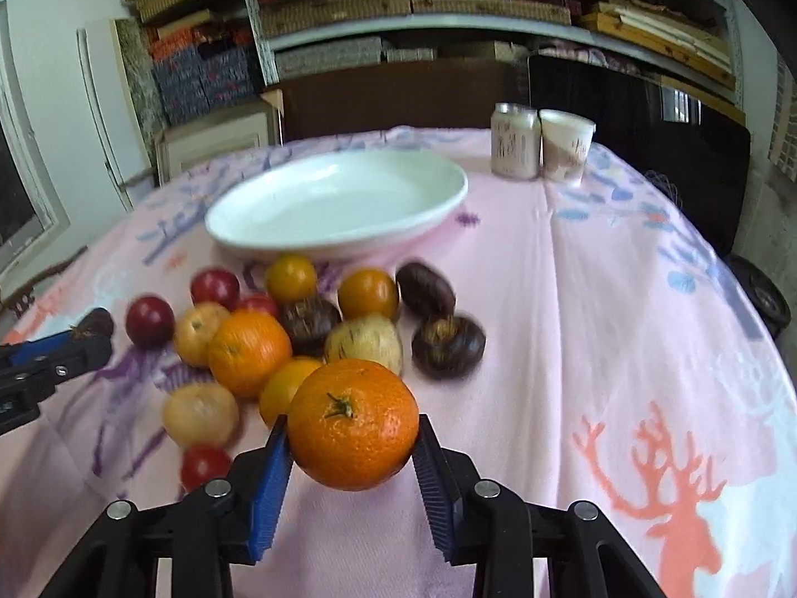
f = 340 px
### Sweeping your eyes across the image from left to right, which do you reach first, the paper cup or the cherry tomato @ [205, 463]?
The cherry tomato.

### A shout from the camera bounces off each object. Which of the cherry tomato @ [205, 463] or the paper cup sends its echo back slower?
The paper cup.

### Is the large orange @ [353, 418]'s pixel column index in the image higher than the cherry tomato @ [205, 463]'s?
Yes.

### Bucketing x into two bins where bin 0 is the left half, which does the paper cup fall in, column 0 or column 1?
Column 1.

